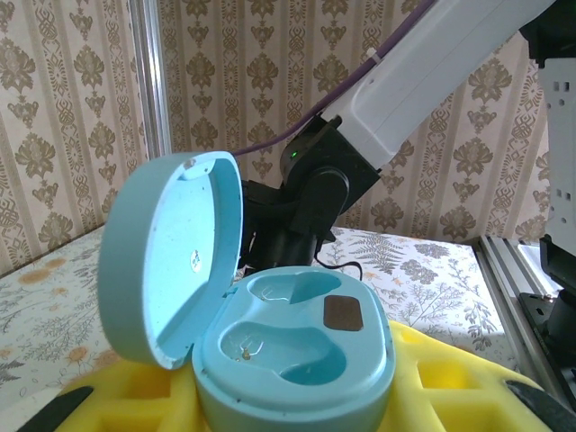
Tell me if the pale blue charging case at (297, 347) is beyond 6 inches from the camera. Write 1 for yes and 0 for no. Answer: 0
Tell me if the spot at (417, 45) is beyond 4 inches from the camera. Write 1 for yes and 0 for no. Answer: 1
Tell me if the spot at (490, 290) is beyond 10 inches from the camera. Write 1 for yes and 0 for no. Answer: 1
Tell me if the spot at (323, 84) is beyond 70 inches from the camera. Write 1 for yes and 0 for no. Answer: 0
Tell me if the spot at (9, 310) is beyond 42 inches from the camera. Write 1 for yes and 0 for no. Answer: 0
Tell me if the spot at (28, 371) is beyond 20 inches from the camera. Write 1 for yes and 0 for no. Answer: 0
